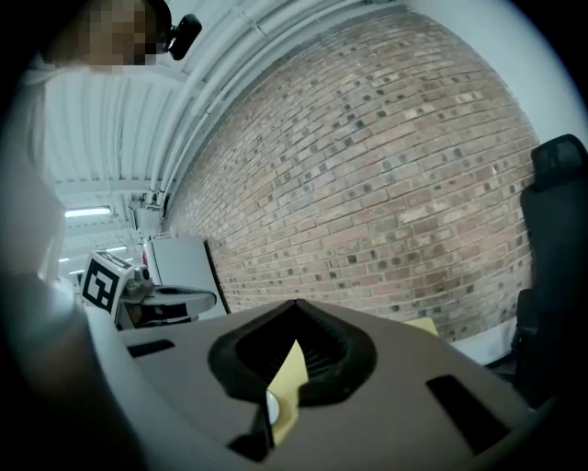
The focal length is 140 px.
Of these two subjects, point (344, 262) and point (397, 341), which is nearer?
point (397, 341)

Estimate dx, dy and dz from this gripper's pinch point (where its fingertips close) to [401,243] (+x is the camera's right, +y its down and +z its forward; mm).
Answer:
(469, 3, 413)

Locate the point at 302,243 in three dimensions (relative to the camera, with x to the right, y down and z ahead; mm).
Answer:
(41, 72, 772)

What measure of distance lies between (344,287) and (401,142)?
0.749 m

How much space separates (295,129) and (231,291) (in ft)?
4.808

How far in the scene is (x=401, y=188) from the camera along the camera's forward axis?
1.617 feet

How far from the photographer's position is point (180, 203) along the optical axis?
1833 mm

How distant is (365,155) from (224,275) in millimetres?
1489

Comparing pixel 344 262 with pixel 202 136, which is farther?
pixel 202 136

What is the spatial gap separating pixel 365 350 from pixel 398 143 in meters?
0.739

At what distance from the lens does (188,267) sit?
110.5 cm

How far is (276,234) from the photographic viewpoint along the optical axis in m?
0.863

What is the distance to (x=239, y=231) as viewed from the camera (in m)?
1.052

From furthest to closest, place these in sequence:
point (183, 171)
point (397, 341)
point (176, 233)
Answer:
point (176, 233) > point (183, 171) > point (397, 341)

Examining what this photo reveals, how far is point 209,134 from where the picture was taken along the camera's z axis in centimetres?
122.7

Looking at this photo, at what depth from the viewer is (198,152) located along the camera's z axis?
1374 millimetres

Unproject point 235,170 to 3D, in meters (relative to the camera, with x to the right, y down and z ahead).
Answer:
(-0.479, -0.478, 1.007)

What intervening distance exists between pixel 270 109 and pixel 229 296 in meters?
1.694

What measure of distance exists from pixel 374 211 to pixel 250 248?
851 millimetres

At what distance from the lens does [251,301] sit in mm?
1093

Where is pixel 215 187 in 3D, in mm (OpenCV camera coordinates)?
(-766, -414, 1186)

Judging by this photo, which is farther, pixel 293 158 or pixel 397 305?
pixel 293 158

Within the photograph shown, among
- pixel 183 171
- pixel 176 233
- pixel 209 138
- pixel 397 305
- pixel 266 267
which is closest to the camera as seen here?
pixel 397 305

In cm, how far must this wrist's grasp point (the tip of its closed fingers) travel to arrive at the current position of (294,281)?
77.3

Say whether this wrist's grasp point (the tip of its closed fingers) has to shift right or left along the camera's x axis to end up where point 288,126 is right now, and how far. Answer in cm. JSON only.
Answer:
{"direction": "left", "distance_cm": 3.9}

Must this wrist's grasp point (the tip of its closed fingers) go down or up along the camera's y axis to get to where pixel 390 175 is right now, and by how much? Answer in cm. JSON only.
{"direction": "up", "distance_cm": 29.3}

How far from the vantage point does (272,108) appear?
2.514 feet
